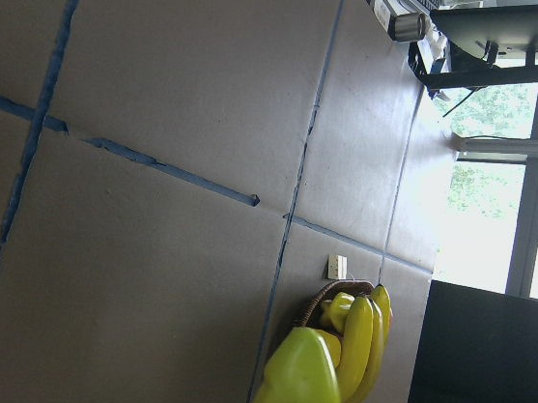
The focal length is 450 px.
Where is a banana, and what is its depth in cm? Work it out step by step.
Location: (357, 328)
Opposite edges: (345, 401), (365, 298)
Apparent size = sqrt((365 - 345)^2 + (401 - 298)^2) = 105 px
Real size ≈ 15.5 cm
Distance = focal length * real size / apparent size = 450 * 15.5 / 105 = 66.4 cm
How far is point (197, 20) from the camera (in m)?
0.477
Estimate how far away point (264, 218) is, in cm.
61.5
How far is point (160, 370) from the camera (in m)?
0.498
